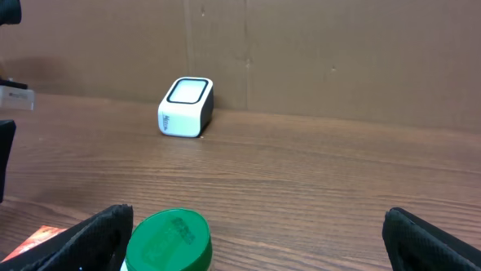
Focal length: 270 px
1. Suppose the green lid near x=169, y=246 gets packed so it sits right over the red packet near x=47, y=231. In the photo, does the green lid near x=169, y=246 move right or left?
left
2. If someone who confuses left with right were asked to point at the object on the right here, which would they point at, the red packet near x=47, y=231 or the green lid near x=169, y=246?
the red packet
